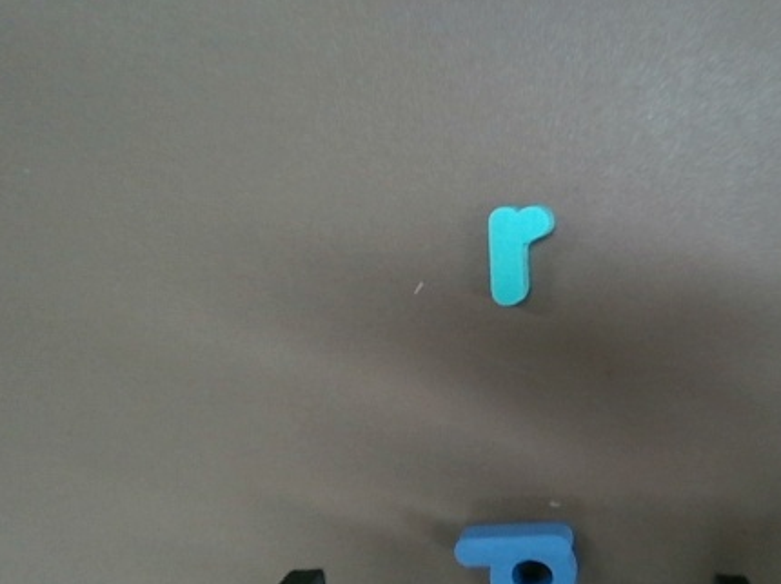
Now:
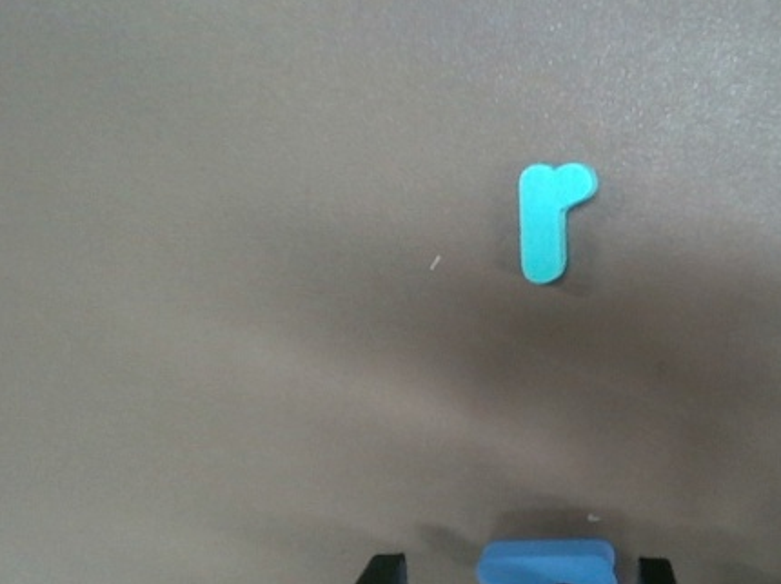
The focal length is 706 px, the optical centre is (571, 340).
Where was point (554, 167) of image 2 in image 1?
[518, 209]
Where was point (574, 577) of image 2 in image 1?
[539, 555]
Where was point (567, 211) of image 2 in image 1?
[529, 245]
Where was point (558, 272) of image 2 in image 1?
[522, 296]
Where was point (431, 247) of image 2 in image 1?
[414, 274]
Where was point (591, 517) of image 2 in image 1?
[552, 503]
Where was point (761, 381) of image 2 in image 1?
[694, 386]
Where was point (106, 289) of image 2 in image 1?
[130, 310]
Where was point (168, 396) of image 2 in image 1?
[184, 403]
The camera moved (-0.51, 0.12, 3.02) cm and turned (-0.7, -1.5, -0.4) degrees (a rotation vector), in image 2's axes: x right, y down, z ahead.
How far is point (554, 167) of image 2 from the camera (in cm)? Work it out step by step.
Same point in image 1: (518, 209)
Lens distortion: small
Corrected for the turn = (518, 209) rotated by (0.7, 1.5, 0.4) degrees = (537, 200)
Shift in y = 200 - 167 = 33 px
Pixels from centre = 200 - 340 = -140 px
Depth = (focal length × move down - pixels from centre × move ahead) / shift = (706 × 0.12 - (-140) × 3.02) / 33 = (84.72 - (-422.8)) / 33 = 507.52 / 33 = 15.4 cm
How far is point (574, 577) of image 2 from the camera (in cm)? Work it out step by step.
Same point in image 1: (539, 555)
Lens distortion: small
Corrected for the turn = (539, 555) rotated by (0.7, 1.5, 0.4) degrees = (556, 545)
Shift in y = 545 - 577 = -32 px
Pixels from centre = 545 - 340 = 205 px
Depth = (focal length × move down - pixels from centre × move ahead) / shift = (706 × 0.12 - 205 × 3.02) / (-32) = (84.72 - 619.1) / (-32) = -534.38 / (-32) = 16.7 cm
